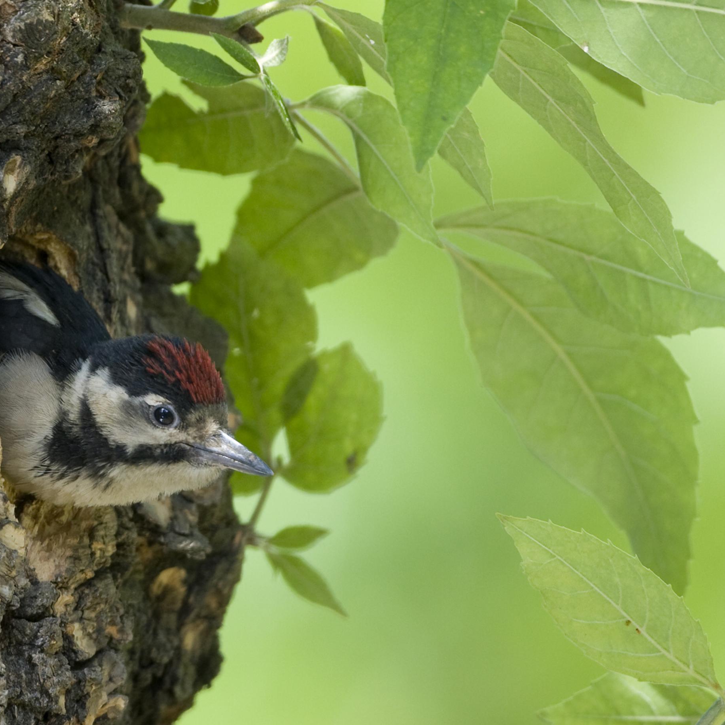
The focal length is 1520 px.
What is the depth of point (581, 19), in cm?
30.5
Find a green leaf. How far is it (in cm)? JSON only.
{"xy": [590, 405], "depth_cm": 39.9}
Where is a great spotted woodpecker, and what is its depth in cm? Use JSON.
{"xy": [101, 400], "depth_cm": 40.8}
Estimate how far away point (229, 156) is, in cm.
39.9
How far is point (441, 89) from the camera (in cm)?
26.6
